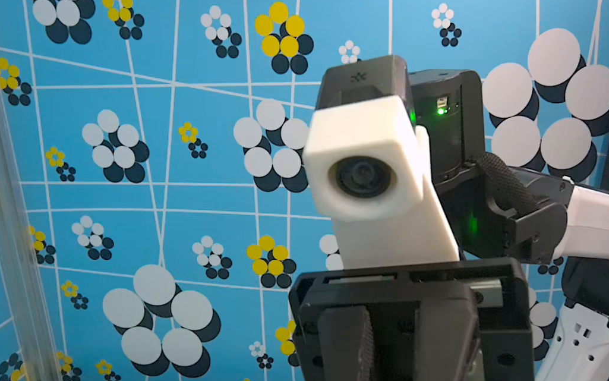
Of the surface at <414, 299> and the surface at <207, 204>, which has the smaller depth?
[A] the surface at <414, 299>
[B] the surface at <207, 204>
[A]
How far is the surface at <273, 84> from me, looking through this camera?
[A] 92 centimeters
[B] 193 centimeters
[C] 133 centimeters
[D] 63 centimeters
[D]
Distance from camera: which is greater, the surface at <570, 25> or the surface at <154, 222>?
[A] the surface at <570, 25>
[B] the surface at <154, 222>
[B]
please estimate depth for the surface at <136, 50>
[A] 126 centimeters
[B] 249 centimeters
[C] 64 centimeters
[C]
